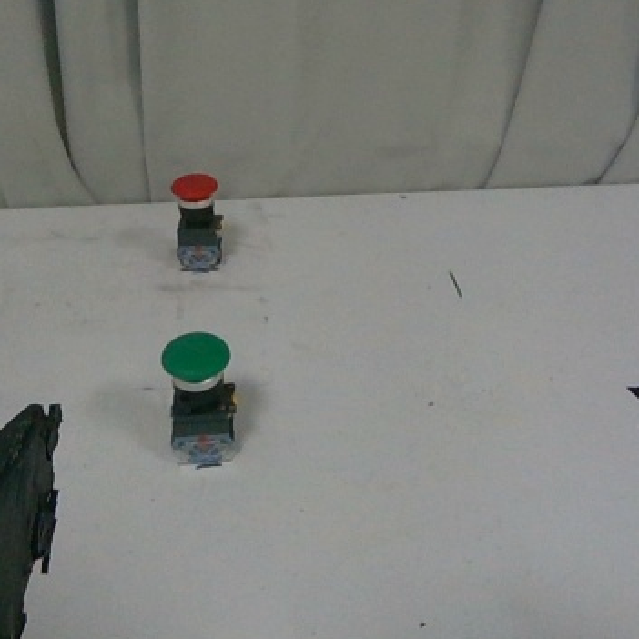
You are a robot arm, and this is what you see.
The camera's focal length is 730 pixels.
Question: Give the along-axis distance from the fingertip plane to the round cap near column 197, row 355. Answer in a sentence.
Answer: The axial distance from the jaws to the round cap near column 197, row 355 is 24.1 centimeters.

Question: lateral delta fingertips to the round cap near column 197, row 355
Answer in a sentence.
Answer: The lateral move that lines the hand up with the round cap near column 197, row 355 is 4.4 centimeters left.

